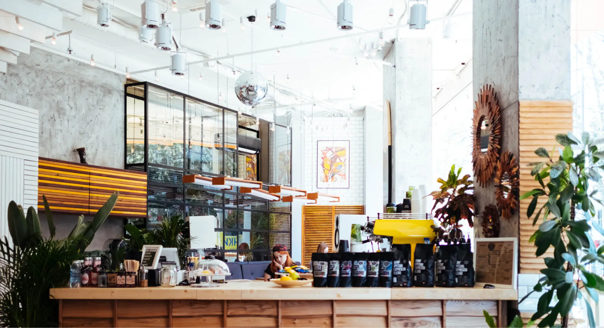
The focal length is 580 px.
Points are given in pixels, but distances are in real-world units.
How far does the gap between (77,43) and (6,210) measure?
3.35 meters

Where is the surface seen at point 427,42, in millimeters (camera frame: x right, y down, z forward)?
(2047, -1978, 9398)

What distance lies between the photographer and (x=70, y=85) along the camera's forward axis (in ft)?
30.9

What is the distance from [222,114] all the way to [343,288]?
9.48 meters

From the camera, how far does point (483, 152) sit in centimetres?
479

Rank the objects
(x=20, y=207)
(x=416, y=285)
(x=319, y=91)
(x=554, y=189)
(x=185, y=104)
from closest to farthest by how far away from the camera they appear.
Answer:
1. (x=554, y=189)
2. (x=416, y=285)
3. (x=20, y=207)
4. (x=185, y=104)
5. (x=319, y=91)

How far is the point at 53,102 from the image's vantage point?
9.09 m

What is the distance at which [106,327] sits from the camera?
13.5 ft

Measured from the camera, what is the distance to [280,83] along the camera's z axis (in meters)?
12.9

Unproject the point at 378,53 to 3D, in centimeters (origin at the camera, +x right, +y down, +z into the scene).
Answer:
(141, -204, 1059)

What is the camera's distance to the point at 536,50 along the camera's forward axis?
4.11 meters

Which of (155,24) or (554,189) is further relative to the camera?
(155,24)

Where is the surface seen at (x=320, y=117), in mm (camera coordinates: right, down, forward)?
(505, -1290, 15930)

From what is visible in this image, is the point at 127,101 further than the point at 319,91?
No

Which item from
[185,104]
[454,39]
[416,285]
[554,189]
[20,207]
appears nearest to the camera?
[554,189]

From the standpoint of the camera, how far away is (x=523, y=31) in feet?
13.5

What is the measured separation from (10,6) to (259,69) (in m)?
6.30

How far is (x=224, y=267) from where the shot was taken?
175 inches

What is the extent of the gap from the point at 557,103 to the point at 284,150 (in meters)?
11.5

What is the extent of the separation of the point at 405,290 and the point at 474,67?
7.69 feet

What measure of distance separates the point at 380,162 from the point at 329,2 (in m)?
7.49

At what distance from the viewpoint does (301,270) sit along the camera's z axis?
16.7 feet
